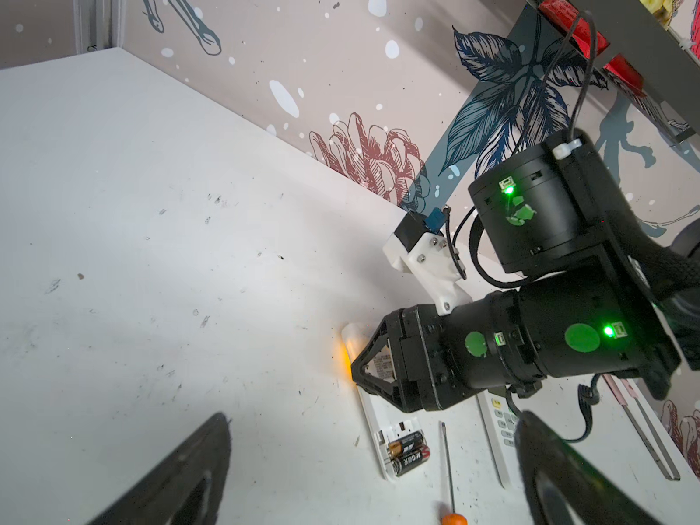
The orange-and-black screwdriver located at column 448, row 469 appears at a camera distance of 10.8 in.
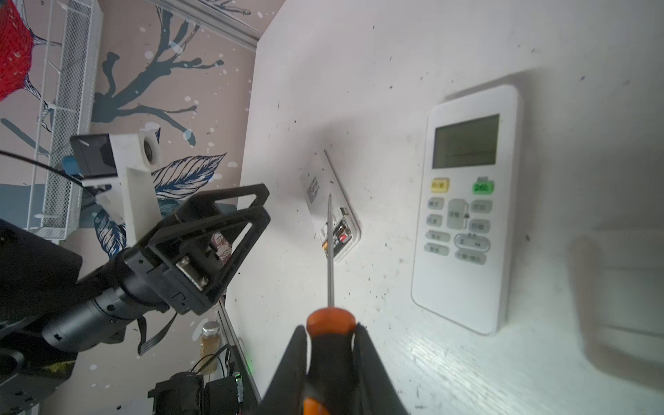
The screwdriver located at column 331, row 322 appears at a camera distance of 3.4 in.
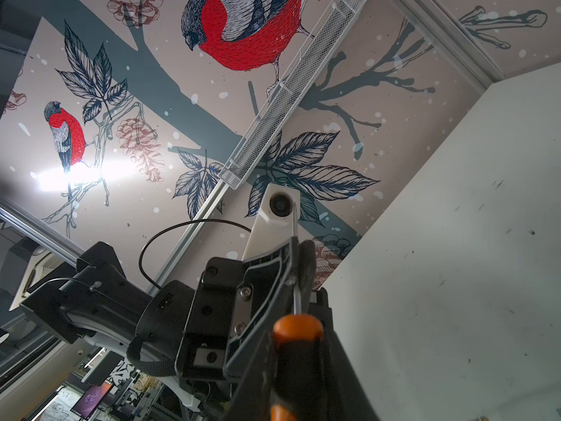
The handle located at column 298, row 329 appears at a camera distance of 3.3 in.
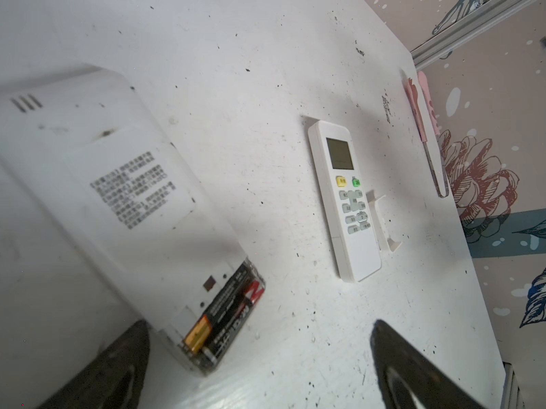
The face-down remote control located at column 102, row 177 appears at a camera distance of 3.3 in.
